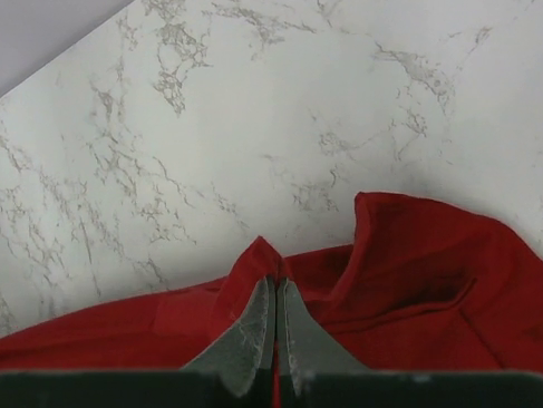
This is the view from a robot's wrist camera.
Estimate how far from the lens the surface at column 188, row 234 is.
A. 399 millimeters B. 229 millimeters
A.
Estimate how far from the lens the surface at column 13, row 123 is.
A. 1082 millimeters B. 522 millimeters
B.
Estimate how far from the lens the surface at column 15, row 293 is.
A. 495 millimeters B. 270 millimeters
A.
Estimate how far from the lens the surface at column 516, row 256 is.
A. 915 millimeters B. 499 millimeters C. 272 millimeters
C.
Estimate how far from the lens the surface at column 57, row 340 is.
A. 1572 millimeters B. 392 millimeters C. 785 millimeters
B.
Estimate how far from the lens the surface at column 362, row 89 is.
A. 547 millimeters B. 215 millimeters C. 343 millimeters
C.
